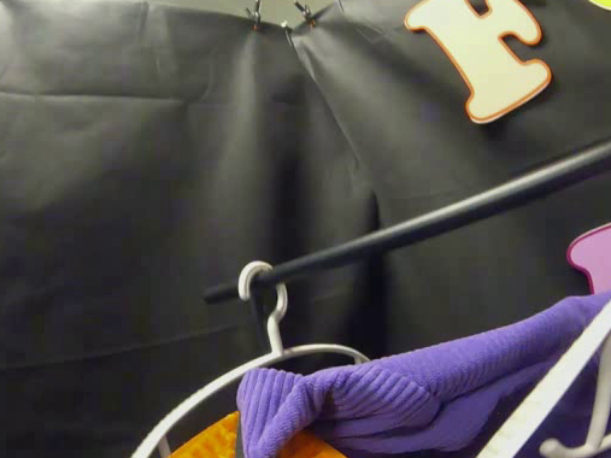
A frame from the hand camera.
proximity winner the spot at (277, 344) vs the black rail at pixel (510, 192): The black rail at pixel (510, 192)
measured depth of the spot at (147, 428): 321mm
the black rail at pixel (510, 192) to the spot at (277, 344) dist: 223mm
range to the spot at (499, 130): 561mm
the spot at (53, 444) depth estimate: 251mm
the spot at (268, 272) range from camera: 317mm
